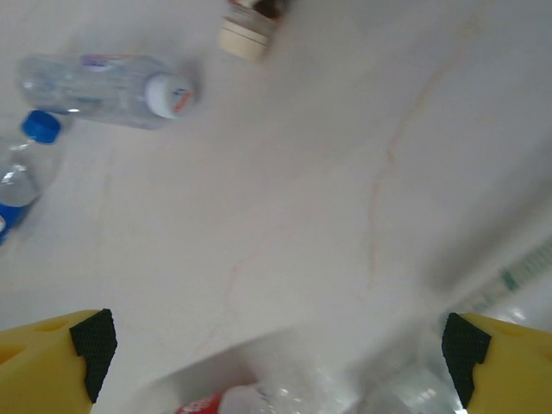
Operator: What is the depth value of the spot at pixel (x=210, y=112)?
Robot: 268 mm
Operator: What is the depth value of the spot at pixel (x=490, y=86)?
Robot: 180 mm
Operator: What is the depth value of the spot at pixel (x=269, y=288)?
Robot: 245 mm
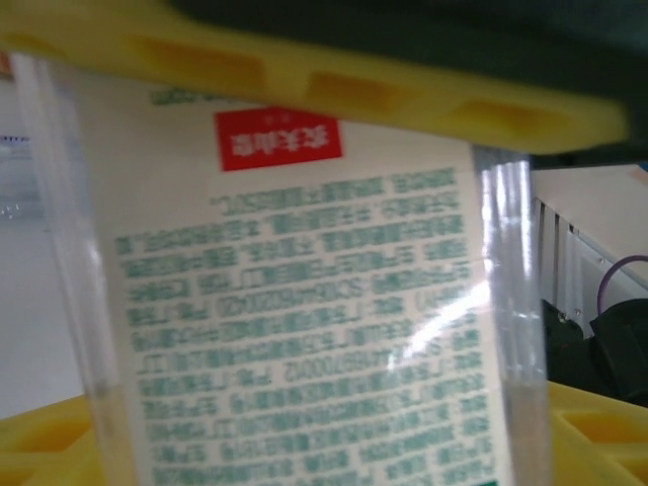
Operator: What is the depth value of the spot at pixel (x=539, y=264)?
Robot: 527 mm
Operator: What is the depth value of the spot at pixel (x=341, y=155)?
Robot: 41 mm
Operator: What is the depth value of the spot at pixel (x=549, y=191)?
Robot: 618 mm
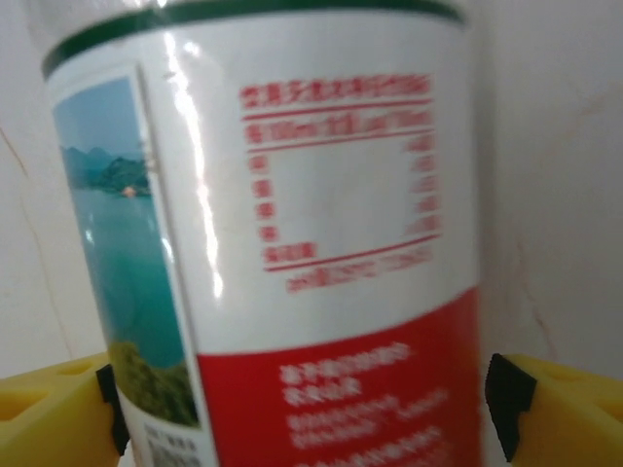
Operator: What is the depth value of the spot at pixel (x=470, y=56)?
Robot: 92 mm
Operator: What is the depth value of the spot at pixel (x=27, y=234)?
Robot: 104 mm
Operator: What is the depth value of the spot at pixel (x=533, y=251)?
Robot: 101 mm
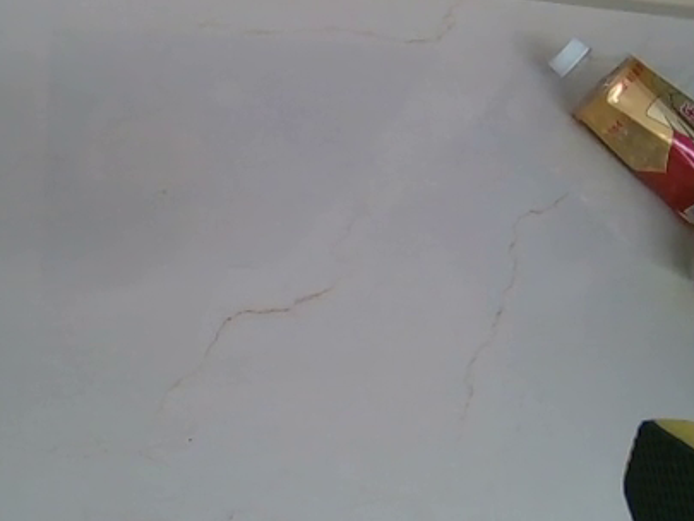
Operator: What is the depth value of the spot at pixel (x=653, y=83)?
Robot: 545 mm
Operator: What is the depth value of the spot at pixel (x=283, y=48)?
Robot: 494 mm
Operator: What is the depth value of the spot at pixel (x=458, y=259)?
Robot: 474 mm
